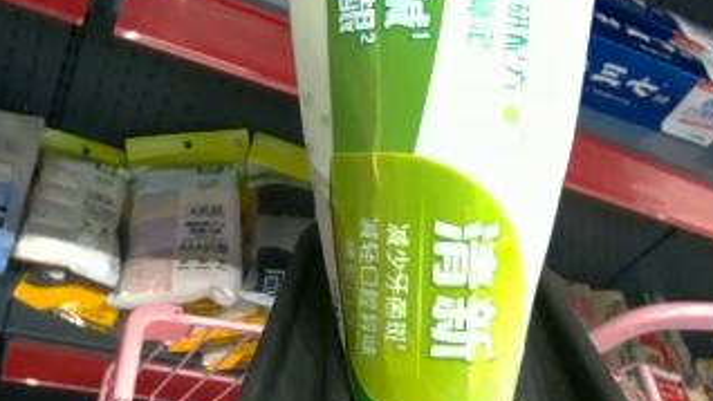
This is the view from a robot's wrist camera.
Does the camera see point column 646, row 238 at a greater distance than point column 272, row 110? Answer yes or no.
Yes
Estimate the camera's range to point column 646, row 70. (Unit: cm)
Estimated at 55.7 centimetres.
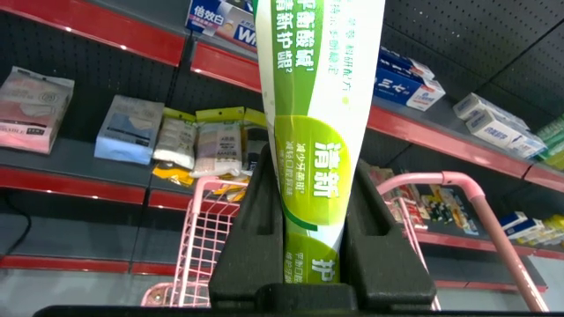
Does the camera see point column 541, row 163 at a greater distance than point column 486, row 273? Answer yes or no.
No
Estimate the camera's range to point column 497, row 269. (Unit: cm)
Estimated at 175.9 centimetres.
